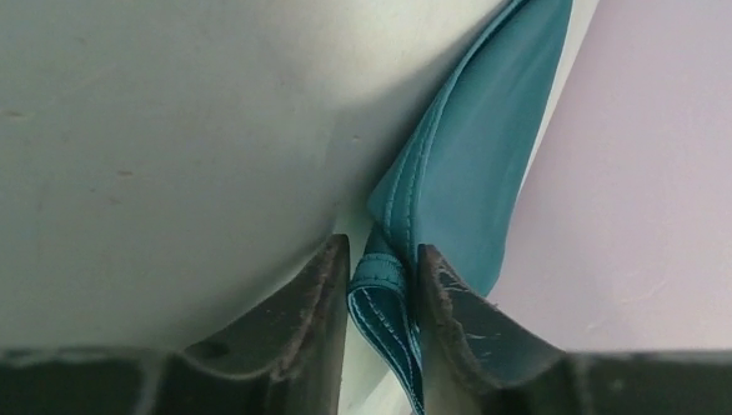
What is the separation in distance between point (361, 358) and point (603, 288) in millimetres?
589

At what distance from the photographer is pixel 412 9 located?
0.14 metres

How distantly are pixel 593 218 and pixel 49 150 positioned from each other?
29.63 inches

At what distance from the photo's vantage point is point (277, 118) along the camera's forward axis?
0.10 meters

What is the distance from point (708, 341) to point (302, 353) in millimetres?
784

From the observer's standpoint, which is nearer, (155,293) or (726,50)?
(155,293)

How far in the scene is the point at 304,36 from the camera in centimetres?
9.9

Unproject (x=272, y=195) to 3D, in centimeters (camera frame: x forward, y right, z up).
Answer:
(11.3, -1.9, 0.3)

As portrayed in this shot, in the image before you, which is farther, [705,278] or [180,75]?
[705,278]

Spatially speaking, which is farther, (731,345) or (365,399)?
(731,345)

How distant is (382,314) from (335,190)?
36 mm

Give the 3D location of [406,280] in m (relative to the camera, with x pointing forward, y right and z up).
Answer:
(0.146, 0.011, -0.020)

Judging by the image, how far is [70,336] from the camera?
0.08 m

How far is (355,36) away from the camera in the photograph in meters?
0.12

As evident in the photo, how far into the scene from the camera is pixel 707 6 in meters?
0.65

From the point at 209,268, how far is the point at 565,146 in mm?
704

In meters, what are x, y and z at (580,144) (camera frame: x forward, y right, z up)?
(0.722, 0.294, 0.087)

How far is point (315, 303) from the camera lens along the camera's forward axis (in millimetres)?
101

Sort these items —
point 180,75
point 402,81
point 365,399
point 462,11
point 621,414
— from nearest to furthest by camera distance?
point 621,414
point 180,75
point 402,81
point 462,11
point 365,399

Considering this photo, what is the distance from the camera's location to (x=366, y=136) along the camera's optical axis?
0.15 metres

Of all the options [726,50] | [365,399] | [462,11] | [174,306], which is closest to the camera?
[174,306]

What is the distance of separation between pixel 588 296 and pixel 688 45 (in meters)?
0.36

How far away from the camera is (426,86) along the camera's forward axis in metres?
0.17
